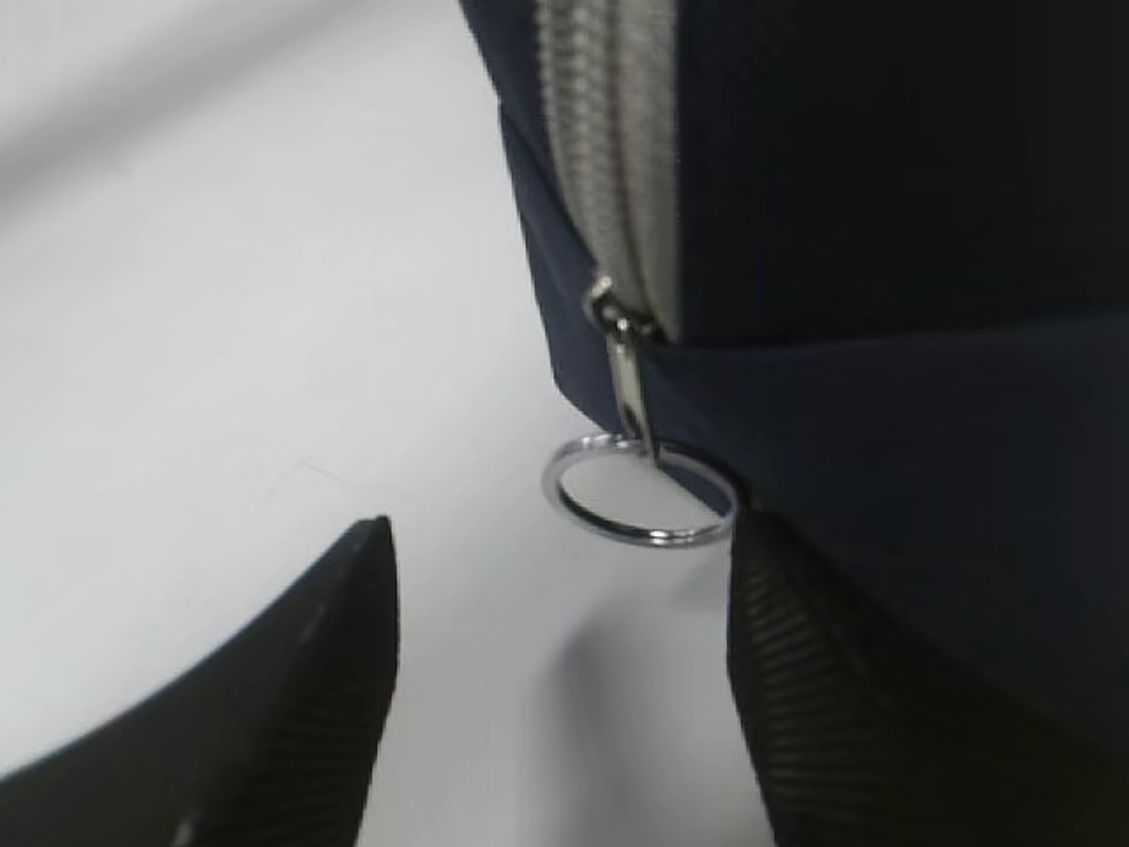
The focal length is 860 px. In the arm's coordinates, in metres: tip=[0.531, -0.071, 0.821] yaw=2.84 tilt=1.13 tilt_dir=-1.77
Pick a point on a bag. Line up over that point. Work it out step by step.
Bag: pixel (882, 265)
Where the gripper would land: (621, 714)
Offset right in the picture ~ 0.040 m
Offset up in the picture ~ 0.002 m
Picture right, in the arm's axes = (cos(yaw), sin(yaw)) = (cos(2.84), sin(2.84)) = (-0.955, 0.297)
Picture up, in the arm's axes = (-sin(yaw), cos(yaw)) = (-0.297, -0.955)
Move = offset right * picture right + offset up * picture up = 0.040 * (-0.955, 0.297) + 0.002 * (-0.297, -0.955) = (-0.039, 0.010) m
Goal = tip + move = (0.531, -0.071) + (-0.039, 0.010) = (0.492, -0.061) m
Length of the move = sqrt((-0.039)**2 + 0.010**2) = 0.040 m
Lined up before the move (within 0.02 m)? 0.040 >= 0.02, so no
